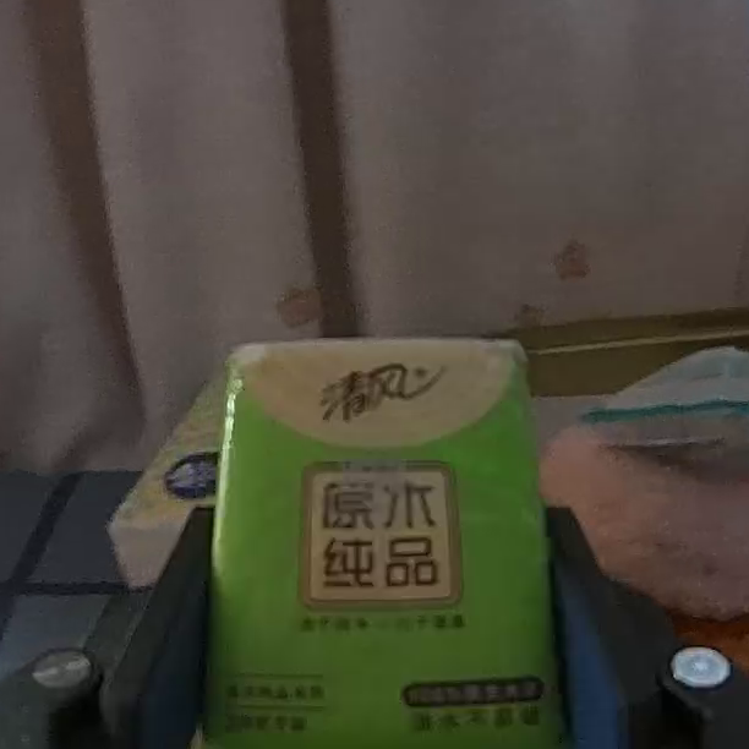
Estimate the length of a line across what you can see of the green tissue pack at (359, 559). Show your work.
True size ≈ 4.5 cm
Opposite edges: (213, 559), (547, 559)
Size in pixels = 547 − 213 = 334 px
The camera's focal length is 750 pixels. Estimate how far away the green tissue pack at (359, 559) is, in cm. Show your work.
Distance from the camera = focal length × true size / size in pixels = 750 × 4.5 / 334 = 10.1 cm
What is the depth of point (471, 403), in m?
0.11
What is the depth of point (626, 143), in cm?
31.8
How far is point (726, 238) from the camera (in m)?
0.34
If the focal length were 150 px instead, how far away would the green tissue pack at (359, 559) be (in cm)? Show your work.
Distance from the camera = focal length × true size / size in pixels = 150 × 4.5 / 334 = 2.0 cm
